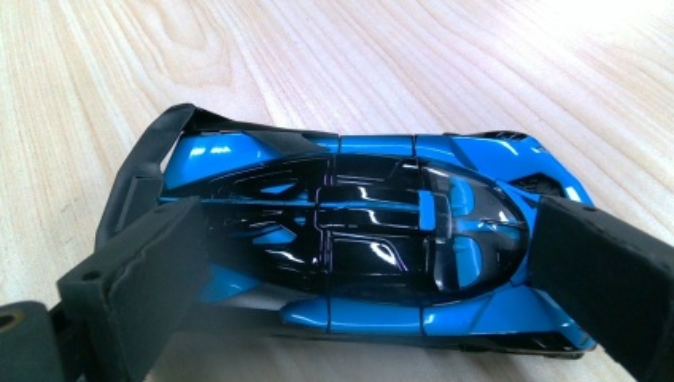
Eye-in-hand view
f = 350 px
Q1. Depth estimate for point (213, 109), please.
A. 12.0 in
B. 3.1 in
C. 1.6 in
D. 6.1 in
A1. D. 6.1 in

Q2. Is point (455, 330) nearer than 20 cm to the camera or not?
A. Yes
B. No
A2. A. Yes

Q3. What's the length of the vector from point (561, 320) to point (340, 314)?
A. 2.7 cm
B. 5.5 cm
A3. B. 5.5 cm

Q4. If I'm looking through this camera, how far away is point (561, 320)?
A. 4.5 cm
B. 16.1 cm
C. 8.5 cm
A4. C. 8.5 cm

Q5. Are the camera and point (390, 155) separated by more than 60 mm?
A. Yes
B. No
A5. A. Yes

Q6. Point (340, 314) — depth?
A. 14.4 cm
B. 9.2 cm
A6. B. 9.2 cm

